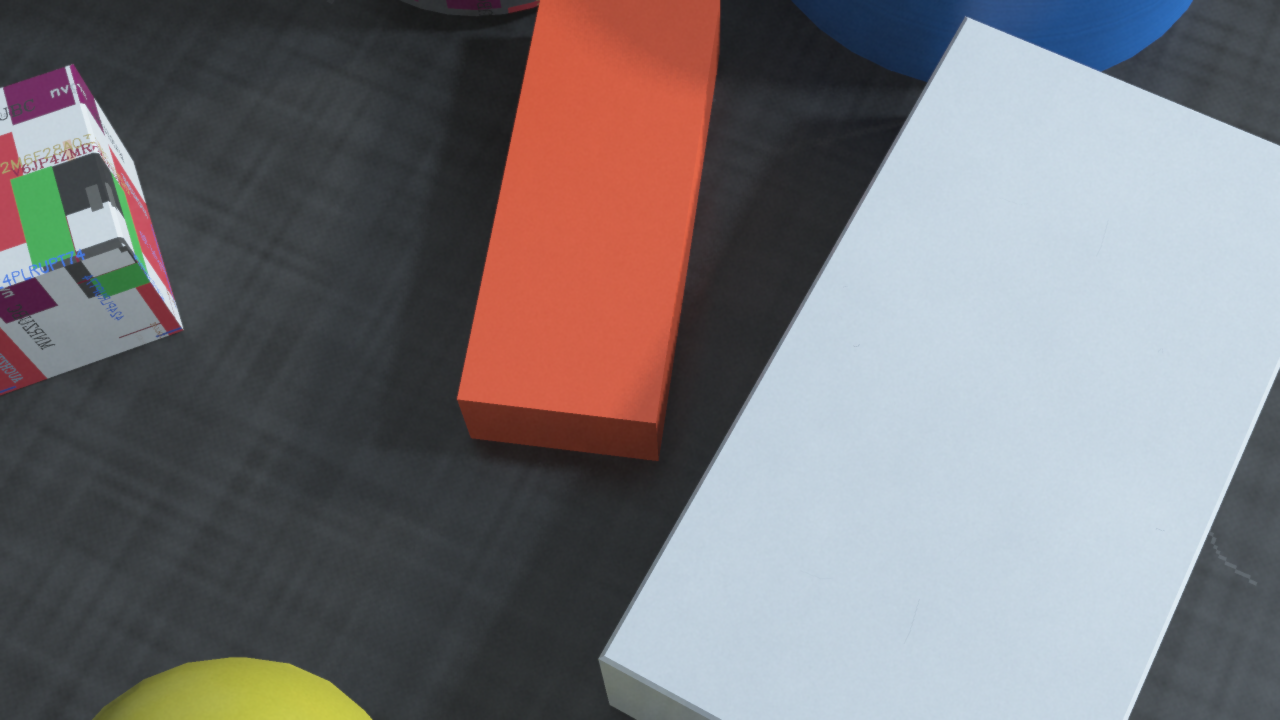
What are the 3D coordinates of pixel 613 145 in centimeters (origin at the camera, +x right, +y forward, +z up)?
(-0.6, 33.7, 4.5)

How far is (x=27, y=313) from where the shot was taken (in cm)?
31.7

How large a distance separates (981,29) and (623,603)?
0.137 m

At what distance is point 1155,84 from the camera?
362 millimetres

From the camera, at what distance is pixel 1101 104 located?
1.038ft

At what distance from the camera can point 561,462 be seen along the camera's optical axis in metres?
0.329

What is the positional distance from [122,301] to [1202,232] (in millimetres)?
214

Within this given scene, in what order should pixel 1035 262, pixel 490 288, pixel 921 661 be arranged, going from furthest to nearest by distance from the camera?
pixel 490 288, pixel 1035 262, pixel 921 661

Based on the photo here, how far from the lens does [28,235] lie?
31.0 centimetres

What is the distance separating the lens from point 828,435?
289 mm

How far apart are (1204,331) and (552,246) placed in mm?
128

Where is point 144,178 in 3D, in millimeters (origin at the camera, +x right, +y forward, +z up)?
(-112, 362, 41)

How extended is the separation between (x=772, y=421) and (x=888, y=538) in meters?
0.030

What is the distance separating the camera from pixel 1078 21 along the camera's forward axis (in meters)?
0.341

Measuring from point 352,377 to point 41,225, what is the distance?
6.9cm

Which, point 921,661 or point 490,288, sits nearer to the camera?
point 921,661

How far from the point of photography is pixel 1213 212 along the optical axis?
30.5 centimetres

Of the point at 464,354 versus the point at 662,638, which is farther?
the point at 464,354

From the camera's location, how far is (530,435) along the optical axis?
0.326 m

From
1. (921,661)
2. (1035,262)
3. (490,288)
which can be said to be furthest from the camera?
(490,288)

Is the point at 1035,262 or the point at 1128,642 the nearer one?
the point at 1128,642

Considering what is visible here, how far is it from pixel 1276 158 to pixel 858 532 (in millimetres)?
114

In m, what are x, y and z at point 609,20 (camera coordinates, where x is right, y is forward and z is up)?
(-0.007, 0.350, 0.075)
